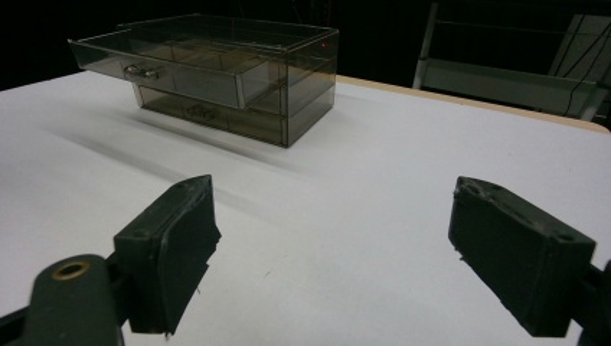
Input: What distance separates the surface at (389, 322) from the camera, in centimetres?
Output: 18.0
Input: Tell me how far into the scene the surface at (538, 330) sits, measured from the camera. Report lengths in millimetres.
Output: 68
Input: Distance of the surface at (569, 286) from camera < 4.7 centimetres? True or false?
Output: false
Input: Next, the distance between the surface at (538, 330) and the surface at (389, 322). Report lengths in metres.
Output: 0.123
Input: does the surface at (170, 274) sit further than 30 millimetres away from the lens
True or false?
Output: true
